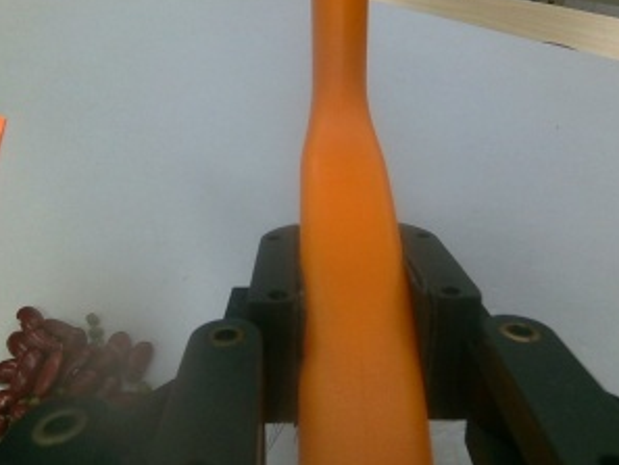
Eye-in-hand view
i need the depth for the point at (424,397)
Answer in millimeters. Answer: 76 millimeters
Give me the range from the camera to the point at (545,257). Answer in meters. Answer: 0.187 meters
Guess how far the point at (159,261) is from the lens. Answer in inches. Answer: 7.5 inches
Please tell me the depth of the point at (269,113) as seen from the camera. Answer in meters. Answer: 0.253 meters
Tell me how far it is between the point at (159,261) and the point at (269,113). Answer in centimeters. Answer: 10.9 centimeters
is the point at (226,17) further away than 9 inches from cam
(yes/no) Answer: yes
